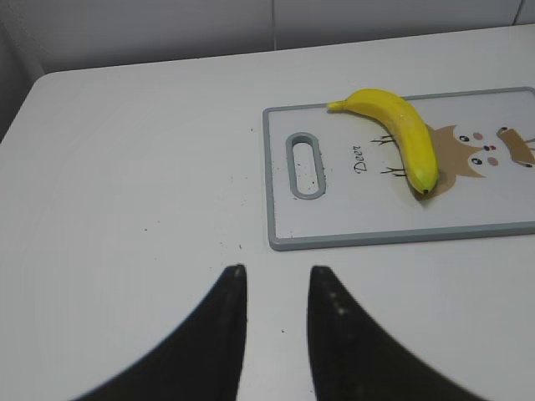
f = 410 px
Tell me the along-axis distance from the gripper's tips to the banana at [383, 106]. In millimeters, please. Along the gripper's pointing direction, the banana at [383, 106] lies ahead of the fingertips by 398 mm.
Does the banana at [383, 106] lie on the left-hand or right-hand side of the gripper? To bring the tool in line with the banana at [383, 106], nudge it right.
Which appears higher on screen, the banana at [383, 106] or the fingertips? The banana at [383, 106] is higher in the image.
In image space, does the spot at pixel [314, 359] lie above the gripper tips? No.
